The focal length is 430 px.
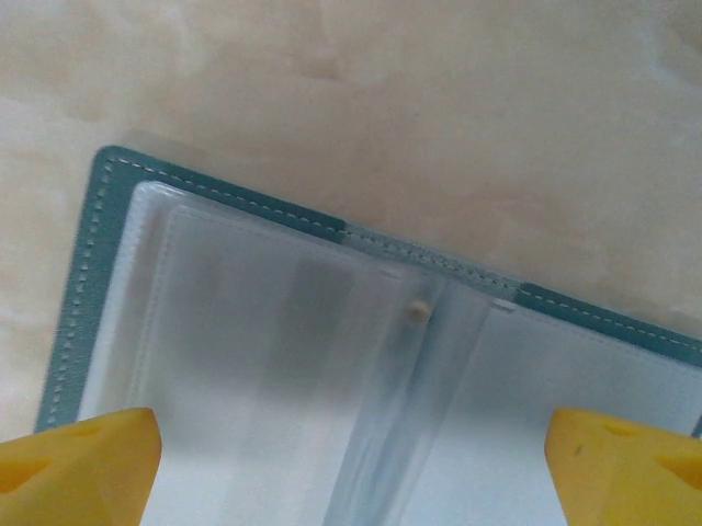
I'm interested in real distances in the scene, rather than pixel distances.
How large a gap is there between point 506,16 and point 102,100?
0.309 ft

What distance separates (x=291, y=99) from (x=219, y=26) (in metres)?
0.022

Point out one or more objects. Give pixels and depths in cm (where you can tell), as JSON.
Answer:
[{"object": "open card holder", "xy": [99, 219], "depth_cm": 10.1}, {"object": "clear sleeves", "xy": [274, 362]}]

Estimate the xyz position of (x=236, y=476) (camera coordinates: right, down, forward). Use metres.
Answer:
(-0.030, 0.055, 0.113)

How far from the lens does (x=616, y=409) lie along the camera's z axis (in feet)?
0.369

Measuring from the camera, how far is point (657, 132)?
10.1cm

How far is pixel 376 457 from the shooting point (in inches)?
4.43

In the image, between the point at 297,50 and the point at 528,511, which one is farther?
the point at 528,511

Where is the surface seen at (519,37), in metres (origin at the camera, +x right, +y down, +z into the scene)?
(0.038, -0.052, 0.097)

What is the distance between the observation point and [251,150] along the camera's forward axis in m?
0.101

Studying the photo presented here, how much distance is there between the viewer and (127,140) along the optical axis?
0.100 meters

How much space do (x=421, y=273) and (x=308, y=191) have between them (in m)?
0.034

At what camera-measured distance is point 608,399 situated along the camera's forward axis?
112 mm

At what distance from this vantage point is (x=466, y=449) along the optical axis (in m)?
0.113

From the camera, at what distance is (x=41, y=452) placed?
0.070 m

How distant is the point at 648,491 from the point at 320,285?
0.073m
